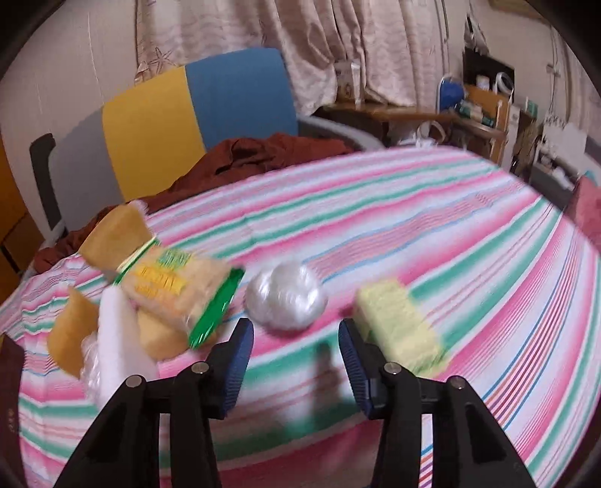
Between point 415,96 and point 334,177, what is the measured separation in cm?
123.1

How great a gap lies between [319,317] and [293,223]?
123 mm

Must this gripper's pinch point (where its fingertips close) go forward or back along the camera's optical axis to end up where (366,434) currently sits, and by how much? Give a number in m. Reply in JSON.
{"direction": "back", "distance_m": 0.030}

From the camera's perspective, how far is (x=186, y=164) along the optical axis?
738mm

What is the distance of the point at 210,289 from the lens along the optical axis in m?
0.129

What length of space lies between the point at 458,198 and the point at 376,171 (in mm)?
136

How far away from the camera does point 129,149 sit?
62.7cm

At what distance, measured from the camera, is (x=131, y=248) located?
0.170 metres

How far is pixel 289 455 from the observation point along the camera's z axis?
3.81 inches

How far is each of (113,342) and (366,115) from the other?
3.019 ft

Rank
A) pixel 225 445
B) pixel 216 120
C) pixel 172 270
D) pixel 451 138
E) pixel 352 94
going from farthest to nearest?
pixel 451 138, pixel 352 94, pixel 216 120, pixel 172 270, pixel 225 445

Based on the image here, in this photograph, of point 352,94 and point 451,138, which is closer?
point 352,94

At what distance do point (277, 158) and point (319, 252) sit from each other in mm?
401

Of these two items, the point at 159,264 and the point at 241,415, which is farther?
the point at 159,264

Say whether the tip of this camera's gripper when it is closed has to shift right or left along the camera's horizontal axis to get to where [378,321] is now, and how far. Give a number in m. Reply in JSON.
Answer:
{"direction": "right", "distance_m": 0.047}

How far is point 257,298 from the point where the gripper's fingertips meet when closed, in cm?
3.5

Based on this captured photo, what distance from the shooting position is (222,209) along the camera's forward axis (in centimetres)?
30.1

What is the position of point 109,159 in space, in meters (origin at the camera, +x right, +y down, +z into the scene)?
(-0.716, -0.396, 0.610)

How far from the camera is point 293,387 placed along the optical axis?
12.9 cm

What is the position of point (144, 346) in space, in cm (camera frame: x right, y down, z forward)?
(-10.4, 5.8, 12.7)

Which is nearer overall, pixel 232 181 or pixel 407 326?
pixel 407 326

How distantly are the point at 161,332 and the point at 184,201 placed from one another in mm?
279

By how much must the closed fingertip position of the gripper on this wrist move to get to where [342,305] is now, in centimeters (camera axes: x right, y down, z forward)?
(3.5, -0.4, 4.1)

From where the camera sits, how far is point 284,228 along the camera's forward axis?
0.250 metres

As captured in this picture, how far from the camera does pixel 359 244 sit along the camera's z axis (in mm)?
215

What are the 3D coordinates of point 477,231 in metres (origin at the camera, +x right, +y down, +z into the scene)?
(0.216, -0.036, 0.207)

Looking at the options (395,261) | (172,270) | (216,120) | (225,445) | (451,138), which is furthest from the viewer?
(451,138)
